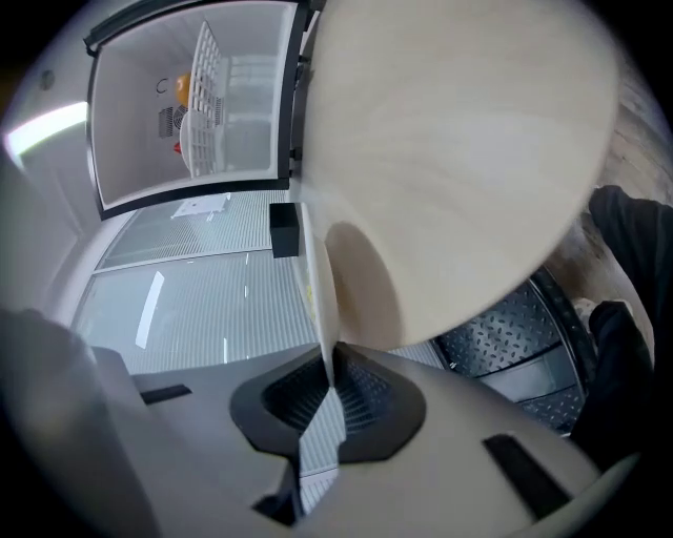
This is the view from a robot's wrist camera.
Please report the distance between the lens and the spot at pixel <298, 332>.

0.676 m

Could you estimate how far the spot at pixel <278, 157> is from the camera?

0.250 m

Compute the depth difference, the spot at pixel <292, 334> minus the spot at pixel <264, 174>.

0.404 m

Given the spot at pixel <312, 182> and the spot at pixel <430, 352>, return the one farther from the camera.

The spot at pixel <430, 352>

i need the depth for the spot at pixel <278, 124>

0.215 m

What's the as-the-crow-flies distance from the spot at pixel <278, 157> to the spot at pixel <264, 174>?

0.042 m

